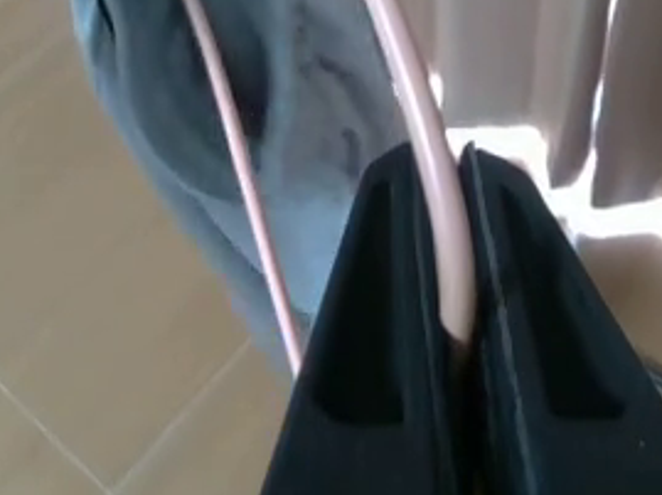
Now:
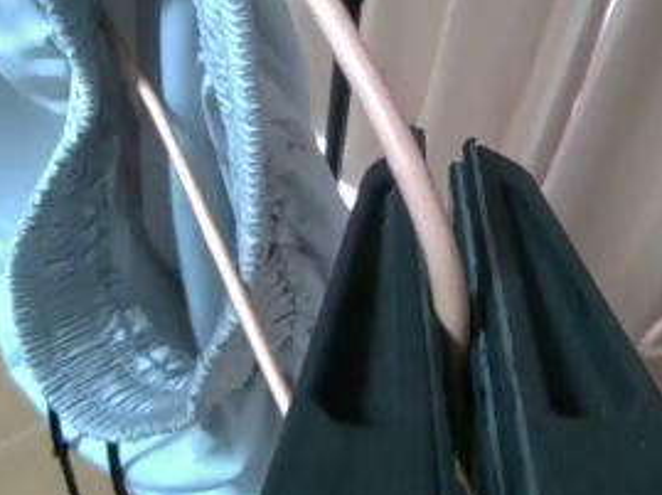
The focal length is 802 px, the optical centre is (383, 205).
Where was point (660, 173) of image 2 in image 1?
out of view
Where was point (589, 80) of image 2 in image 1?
out of view
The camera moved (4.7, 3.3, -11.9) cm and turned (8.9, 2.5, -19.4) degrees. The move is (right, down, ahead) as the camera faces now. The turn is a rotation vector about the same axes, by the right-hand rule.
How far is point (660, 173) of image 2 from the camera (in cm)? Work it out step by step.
Same point in image 1: out of view, so can't triangulate
Estimated depth ≈ 85.3 cm
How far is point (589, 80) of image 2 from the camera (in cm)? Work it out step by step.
Same point in image 1: out of view, so can't triangulate
Estimated depth ≈ 85.4 cm
